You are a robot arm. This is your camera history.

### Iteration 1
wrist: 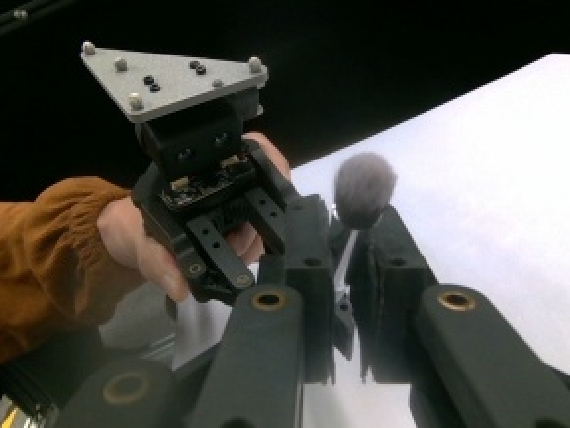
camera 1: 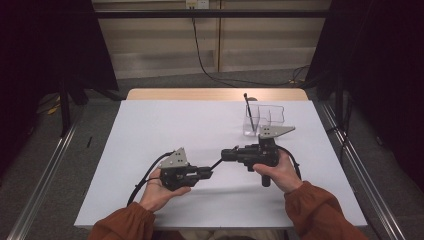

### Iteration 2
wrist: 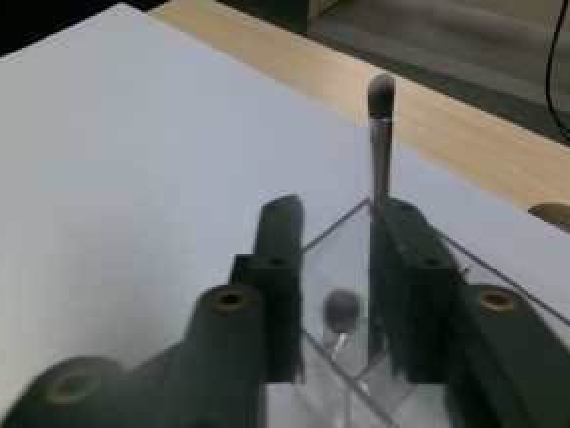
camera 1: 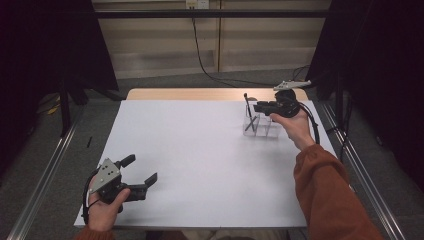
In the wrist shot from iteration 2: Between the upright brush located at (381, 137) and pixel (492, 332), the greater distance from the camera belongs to the upright brush located at (381, 137).
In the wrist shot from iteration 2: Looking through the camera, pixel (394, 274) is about 8.3 cm away.
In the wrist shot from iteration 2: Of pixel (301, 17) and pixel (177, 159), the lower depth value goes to pixel (177, 159).
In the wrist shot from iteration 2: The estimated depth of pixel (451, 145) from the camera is 34.8 cm.
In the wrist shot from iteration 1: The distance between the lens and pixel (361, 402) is 23.3 cm.
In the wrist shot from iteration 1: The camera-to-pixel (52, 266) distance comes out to 30.3 cm.
